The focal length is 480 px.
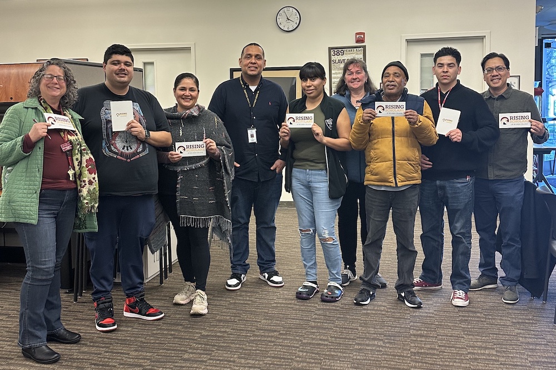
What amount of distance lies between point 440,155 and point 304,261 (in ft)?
3.68

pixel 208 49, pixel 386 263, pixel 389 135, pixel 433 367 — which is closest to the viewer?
pixel 433 367

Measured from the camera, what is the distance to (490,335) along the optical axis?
2568 mm

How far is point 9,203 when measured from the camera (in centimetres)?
219

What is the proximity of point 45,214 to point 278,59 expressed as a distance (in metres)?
4.74

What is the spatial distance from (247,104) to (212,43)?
12.0 ft

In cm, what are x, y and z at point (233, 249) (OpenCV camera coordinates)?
(-32, 47, 346)

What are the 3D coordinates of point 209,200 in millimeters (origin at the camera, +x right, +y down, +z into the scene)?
(-420, 94, 2934)

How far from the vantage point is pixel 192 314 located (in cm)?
291

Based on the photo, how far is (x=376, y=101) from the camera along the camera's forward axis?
9.57 feet

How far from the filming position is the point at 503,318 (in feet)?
9.20

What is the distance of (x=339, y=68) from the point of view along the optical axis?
636 cm

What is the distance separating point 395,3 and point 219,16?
235 centimetres

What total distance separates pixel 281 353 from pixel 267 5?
521cm

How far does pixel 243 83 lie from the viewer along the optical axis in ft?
10.9

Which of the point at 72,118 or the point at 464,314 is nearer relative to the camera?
the point at 72,118

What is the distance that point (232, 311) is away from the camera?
2986 millimetres

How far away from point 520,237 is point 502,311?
55 cm

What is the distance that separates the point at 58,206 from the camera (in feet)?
7.58

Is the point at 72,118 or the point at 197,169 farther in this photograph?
the point at 197,169

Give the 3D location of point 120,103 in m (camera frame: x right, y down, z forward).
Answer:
(-0.83, -0.43, 2.50)

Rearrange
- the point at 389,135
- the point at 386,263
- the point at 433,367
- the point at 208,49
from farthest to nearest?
the point at 208,49 → the point at 386,263 → the point at 389,135 → the point at 433,367

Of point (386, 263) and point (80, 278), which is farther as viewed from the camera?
point (386, 263)
